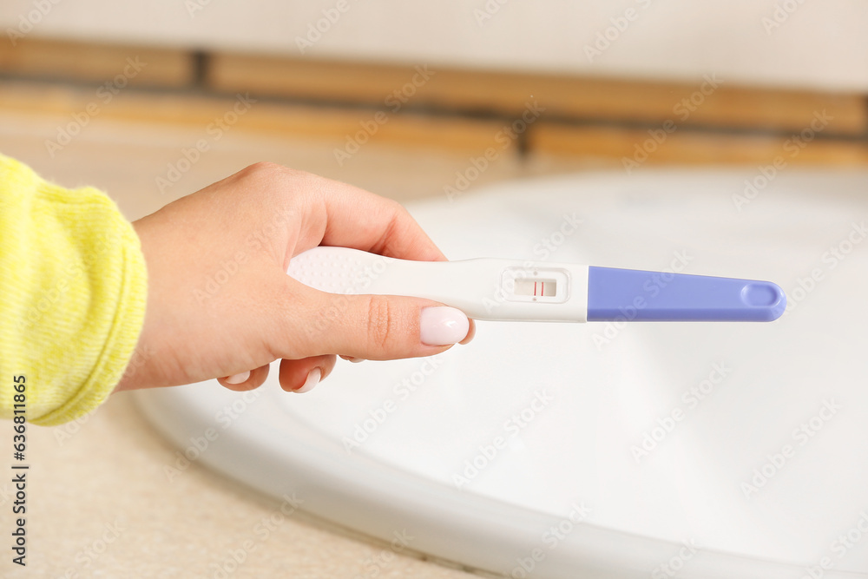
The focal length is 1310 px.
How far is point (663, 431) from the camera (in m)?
0.474
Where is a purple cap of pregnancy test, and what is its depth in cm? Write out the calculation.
Location: (680, 297)
Endpoints: (588, 292), (785, 302)
Span in pixels = sqrt((785 - 588)^2 + (302 - 292)^2) = 197 px
True span ≈ 5.6 cm
Depth = focal length * true span / span in pixels = 1310 * 5.6 / 197 = 37.2 cm
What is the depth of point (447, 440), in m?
0.439
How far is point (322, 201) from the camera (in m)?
0.392
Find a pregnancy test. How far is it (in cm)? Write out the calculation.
Location: (543, 288)
Endpoints: (290, 271), (783, 305)
Span in pixels = sqrt((783 - 290)^2 + (305 - 271)^2) = 494 px
True span ≈ 14.1 cm
Depth = focal length * true span / span in pixels = 1310 * 14.1 / 494 = 37.4 cm
